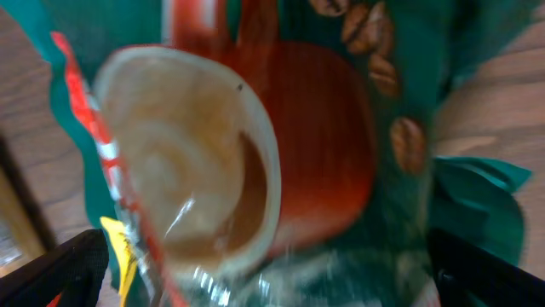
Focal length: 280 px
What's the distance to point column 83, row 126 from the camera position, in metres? 0.157 m
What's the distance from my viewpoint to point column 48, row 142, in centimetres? 16.3 cm
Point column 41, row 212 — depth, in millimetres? 176 mm
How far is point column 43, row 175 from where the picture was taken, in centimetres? 16.9 cm
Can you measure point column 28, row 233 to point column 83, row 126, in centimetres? 7.6 cm
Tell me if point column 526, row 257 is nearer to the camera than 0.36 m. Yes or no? yes
